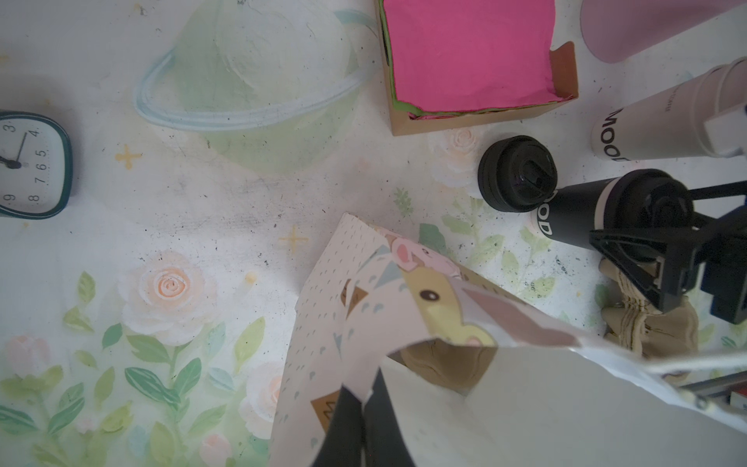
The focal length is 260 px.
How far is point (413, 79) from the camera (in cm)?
26.3
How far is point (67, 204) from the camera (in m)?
0.25
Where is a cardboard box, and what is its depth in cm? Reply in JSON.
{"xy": [564, 55], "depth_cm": 30.3}
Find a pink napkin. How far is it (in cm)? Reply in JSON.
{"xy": [470, 49], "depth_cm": 29.0}
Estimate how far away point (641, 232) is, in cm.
23.4
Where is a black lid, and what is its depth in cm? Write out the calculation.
Pixel: (517, 172)
Opposite edges: (504, 139), (528, 211)
Size in pixels = sqrt((528 - 504)**2 + (211 - 139)**2) = 76 px
Physical size ~ 8.8 cm
Distance from the camera = focal length * physical size / size in pixels = 260 * 8.8 / 76 = 30.1 cm
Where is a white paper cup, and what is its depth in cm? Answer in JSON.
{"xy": [657, 129], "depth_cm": 29.7}
